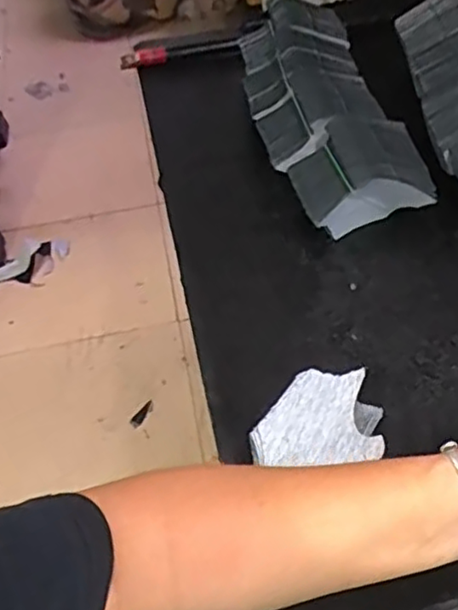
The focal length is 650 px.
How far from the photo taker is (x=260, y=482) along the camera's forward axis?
13.34 inches

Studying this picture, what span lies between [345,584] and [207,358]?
1.275 feet

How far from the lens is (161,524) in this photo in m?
0.329

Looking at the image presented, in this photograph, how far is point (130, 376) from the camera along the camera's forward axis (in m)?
1.649

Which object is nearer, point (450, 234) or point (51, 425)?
point (450, 234)

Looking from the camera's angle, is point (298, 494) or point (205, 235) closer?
point (298, 494)

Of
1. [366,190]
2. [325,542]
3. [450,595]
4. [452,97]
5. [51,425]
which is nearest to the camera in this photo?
[325,542]

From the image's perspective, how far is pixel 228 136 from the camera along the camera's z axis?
0.916 metres

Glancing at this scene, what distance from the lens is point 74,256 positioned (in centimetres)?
189.7

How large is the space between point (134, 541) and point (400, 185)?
55.2cm

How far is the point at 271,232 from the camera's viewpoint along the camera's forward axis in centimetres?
80.9

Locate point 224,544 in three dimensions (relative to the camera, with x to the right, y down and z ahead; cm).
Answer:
(-0.3, 12.2, 31.9)

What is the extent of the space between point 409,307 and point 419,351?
63 millimetres

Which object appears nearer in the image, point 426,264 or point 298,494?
point 298,494

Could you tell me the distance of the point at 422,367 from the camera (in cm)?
66.3

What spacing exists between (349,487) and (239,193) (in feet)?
1.850

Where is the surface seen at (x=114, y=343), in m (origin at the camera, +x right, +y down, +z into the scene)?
(-0.294, 0.105, 1.706)

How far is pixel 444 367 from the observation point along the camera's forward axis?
2.161 ft

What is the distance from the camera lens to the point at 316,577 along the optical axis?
0.319 meters

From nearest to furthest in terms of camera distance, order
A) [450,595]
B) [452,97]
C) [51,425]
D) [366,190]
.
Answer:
1. [450,595]
2. [366,190]
3. [452,97]
4. [51,425]

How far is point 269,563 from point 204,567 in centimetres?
3.3

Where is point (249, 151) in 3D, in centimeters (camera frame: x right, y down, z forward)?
(2.9, -19.5, 87.1)

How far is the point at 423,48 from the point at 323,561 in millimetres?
802
